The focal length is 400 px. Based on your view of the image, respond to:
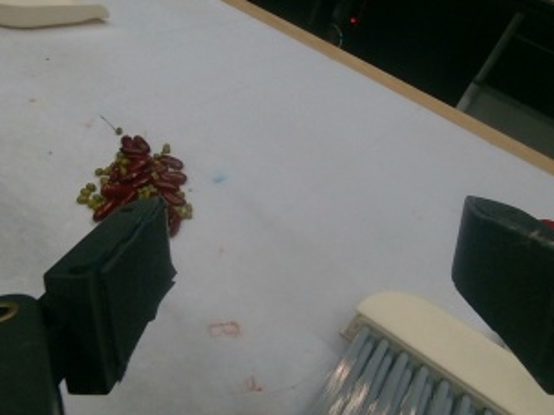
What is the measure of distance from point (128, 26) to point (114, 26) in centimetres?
1.5

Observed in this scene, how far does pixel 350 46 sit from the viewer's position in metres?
1.946

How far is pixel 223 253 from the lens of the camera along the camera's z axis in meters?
0.210

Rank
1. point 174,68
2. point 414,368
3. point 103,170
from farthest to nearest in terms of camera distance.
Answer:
point 174,68, point 103,170, point 414,368

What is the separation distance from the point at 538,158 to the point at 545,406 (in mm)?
369

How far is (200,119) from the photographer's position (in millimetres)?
299

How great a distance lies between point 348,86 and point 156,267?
1.206 feet

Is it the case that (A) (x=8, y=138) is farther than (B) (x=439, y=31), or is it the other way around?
(B) (x=439, y=31)

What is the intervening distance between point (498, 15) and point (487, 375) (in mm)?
1619

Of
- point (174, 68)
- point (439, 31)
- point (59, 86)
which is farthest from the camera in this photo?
point (439, 31)

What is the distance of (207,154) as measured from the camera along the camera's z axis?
0.884 ft

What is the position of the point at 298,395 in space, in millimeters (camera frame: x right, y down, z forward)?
(9, 78, 165)

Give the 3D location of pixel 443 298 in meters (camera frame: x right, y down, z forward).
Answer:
(0.095, 0.052, 0.226)

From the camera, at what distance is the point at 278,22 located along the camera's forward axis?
565mm

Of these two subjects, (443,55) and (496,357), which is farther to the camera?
(443,55)

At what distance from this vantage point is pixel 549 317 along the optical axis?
0.229 feet

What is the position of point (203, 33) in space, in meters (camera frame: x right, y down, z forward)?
(-0.078, -0.185, 0.423)

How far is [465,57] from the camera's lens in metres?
1.547

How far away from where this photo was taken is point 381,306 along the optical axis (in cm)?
18.4

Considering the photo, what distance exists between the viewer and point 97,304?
6.7cm

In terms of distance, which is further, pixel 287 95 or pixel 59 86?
pixel 287 95

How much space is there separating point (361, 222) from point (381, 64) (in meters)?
1.791

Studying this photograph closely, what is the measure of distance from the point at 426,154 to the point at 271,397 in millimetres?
262
